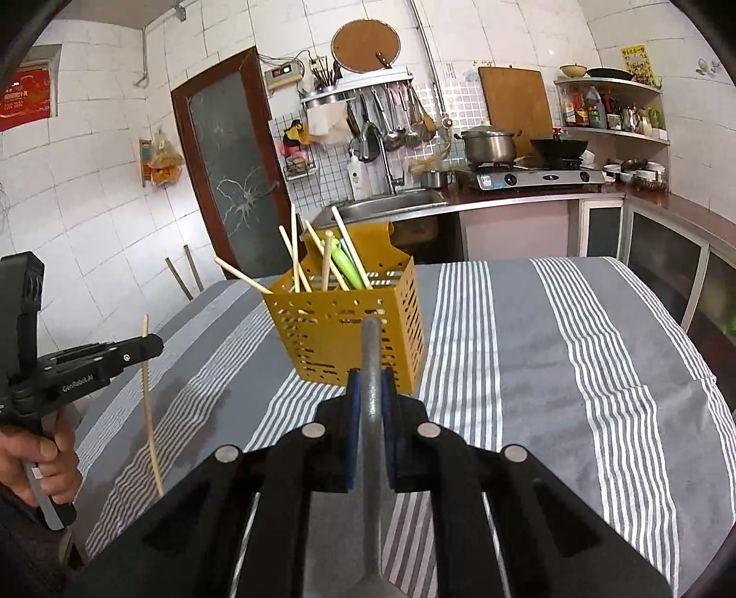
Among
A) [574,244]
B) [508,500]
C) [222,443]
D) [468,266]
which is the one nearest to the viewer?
[508,500]

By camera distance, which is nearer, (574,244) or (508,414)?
(508,414)

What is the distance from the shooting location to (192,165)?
1409 millimetres

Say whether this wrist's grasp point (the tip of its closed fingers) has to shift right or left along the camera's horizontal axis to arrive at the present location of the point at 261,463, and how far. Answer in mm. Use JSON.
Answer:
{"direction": "left", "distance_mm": 32}

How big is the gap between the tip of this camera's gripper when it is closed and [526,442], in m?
0.181

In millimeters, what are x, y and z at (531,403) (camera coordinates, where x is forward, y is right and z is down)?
(234, 161, 100)

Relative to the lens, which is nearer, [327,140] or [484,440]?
[484,440]

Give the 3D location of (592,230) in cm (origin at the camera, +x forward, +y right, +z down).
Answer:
(96.7, 102.5, -33.2)

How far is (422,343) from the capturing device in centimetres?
33.5

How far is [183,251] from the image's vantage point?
5.375 ft

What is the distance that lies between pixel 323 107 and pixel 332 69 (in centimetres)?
28.9

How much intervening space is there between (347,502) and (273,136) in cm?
167.3

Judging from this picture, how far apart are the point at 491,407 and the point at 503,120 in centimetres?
161.2

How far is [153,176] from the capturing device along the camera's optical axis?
127.4 centimetres

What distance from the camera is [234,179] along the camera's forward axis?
148.2 cm

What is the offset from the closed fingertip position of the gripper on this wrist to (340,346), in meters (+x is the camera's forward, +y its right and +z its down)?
(0.162, -0.031, 0.009)

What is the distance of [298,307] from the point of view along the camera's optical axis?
0.282 m

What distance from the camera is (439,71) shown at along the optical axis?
3.666 ft

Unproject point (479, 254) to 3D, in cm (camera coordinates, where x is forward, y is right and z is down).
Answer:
(109.9, 45.9, -19.9)

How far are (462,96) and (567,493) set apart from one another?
5.592 feet

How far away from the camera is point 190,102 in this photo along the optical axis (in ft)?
3.906

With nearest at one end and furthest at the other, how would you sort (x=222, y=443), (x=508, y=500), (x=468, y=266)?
(x=508, y=500)
(x=222, y=443)
(x=468, y=266)

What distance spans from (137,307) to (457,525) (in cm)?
174.6

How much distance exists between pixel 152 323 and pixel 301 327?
5.114ft

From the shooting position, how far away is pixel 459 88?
1.162 m

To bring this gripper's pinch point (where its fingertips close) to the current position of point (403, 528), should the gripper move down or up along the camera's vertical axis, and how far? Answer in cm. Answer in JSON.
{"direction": "down", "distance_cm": 14.0}

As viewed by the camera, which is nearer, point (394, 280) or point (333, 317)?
point (333, 317)
